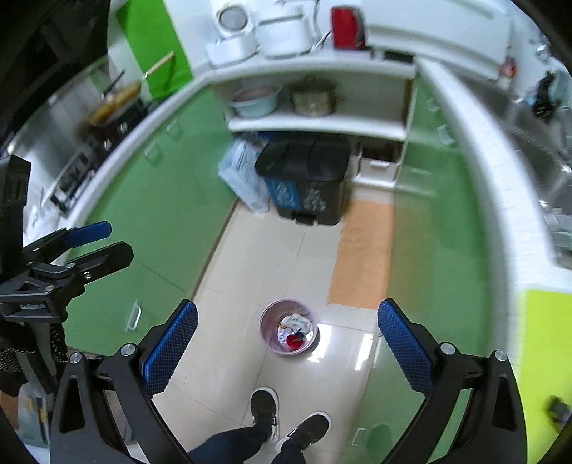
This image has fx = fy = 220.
From the camera, how far is the spot at pixel column 283, row 103 (inches)? approx. 43.2 inches
Which of these two is further from the camera: the spot at pixel column 170, row 200, the spot at pixel column 149, row 189? the spot at pixel column 170, row 200
Estimate the distance between the camera and the spot at pixel column 233, row 343. Answer in inches. approx. 36.5 inches
Give me the range from the camera to the spot at pixel column 218, row 129. Answer in inches. approx. 38.4 inches
